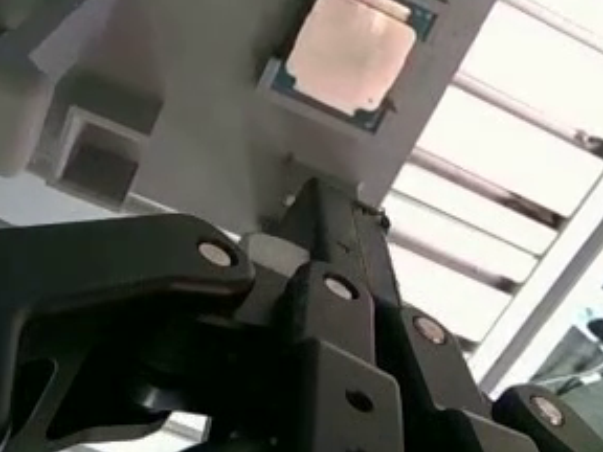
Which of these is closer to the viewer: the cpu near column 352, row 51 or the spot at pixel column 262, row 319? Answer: The spot at pixel column 262, row 319
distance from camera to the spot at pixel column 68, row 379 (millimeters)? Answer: 101 millimeters
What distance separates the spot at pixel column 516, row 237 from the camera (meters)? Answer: 0.400 meters
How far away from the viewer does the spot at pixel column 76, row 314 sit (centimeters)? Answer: 9.5 centimeters
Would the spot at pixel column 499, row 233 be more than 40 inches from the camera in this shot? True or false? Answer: False
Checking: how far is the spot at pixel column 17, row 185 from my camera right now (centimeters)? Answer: 38.6 centimeters
